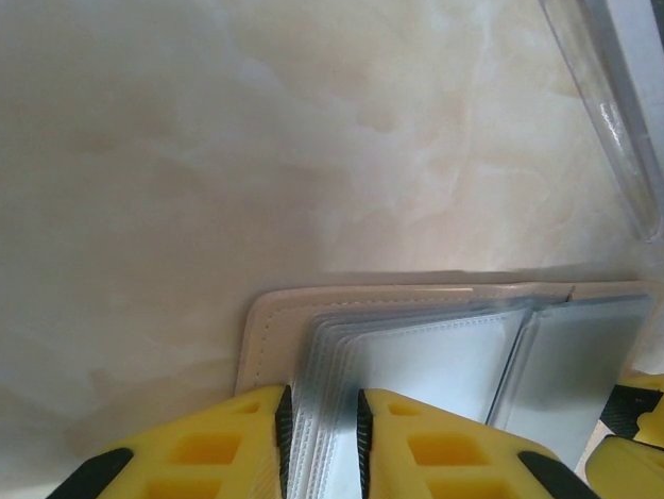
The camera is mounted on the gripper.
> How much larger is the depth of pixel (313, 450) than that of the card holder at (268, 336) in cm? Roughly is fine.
2cm
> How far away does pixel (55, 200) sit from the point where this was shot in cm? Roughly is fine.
6cm
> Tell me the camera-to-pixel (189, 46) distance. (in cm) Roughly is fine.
6cm
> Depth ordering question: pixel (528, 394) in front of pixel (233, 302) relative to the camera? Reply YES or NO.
NO
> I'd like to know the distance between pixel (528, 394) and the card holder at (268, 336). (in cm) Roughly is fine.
11cm
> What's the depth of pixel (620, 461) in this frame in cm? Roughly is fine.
11cm
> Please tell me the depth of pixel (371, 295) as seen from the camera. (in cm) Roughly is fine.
10cm
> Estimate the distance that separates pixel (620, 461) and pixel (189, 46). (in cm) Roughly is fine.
14cm
